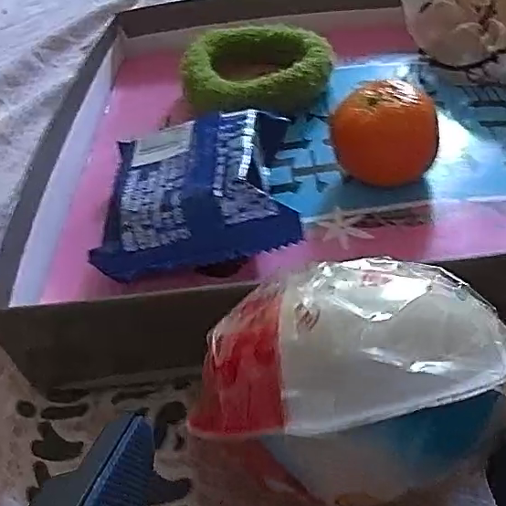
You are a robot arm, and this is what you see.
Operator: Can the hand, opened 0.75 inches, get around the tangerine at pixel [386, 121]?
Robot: Nope.
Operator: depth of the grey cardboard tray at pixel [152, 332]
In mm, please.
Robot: 142 millimeters.
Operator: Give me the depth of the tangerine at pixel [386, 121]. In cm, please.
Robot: 18.5 centimeters.
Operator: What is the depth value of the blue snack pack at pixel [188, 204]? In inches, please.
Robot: 6.5 inches.
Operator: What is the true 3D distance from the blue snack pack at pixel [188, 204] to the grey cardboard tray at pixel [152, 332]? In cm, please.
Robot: 4.3 centimeters.
